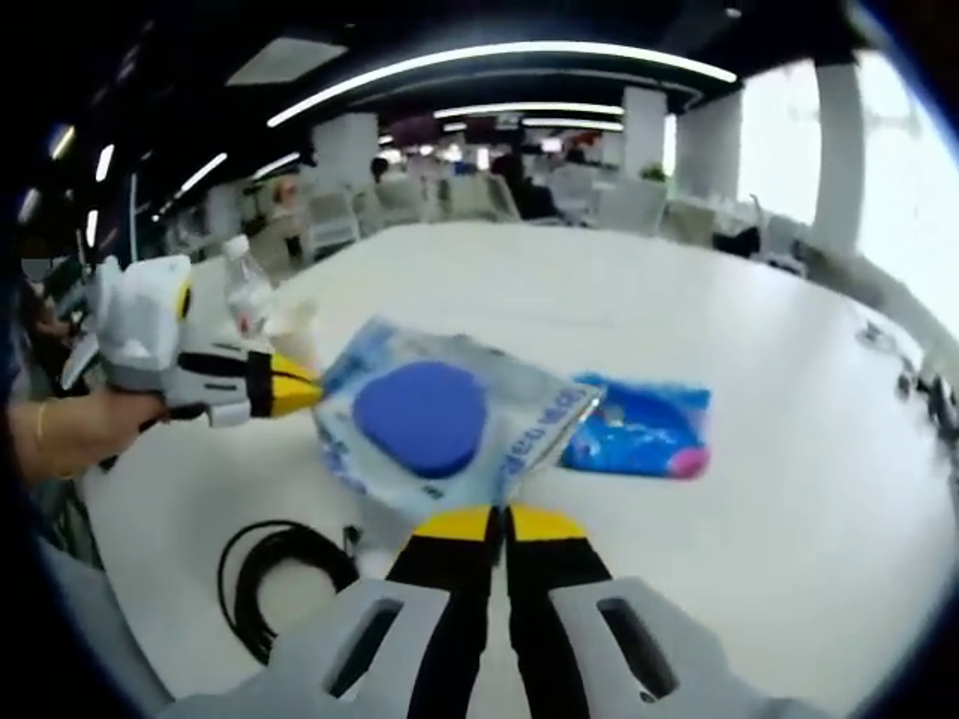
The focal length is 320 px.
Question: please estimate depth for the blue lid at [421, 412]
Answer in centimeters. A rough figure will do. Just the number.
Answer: 18

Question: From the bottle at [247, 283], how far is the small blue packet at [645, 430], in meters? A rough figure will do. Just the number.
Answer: 0.42

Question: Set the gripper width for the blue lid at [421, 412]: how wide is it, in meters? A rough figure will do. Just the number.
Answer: 0.07

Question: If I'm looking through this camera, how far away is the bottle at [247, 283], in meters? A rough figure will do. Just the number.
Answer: 0.26

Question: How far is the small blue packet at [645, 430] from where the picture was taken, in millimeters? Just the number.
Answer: 233

